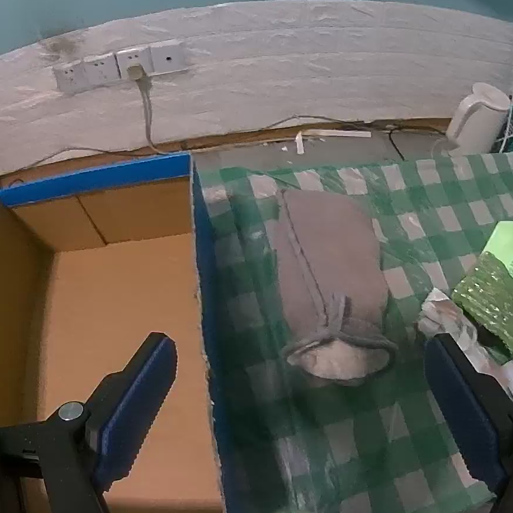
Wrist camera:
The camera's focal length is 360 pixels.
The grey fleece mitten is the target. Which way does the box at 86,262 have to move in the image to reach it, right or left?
right

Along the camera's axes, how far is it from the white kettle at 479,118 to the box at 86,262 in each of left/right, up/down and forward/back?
717 mm to the left, 345 mm down and 485 mm back

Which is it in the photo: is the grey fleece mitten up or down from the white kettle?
down

